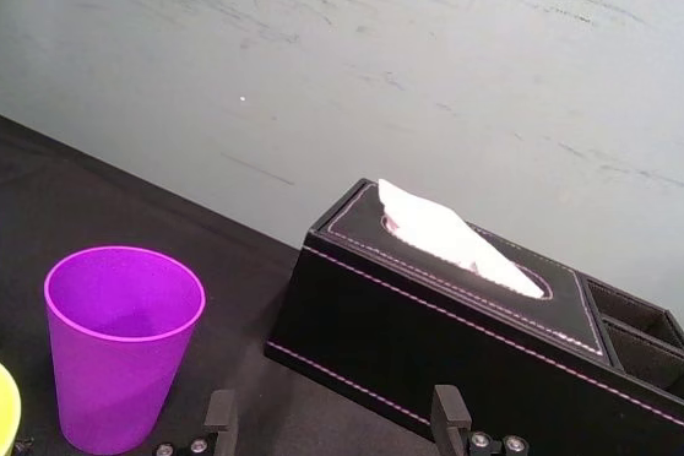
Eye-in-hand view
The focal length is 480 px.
Can you estimate how long the purple cup located at (123, 305) is? I need it in meters. Return JSON.
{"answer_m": 0.09}
How wide is the purple cup located at (123, 305), for grasping purposes? I need it in meters. Return JSON.
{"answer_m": 0.05}
What depth does the camera see the purple cup located at (123, 305) at? I need it in meters. Return JSON.
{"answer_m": 0.24}
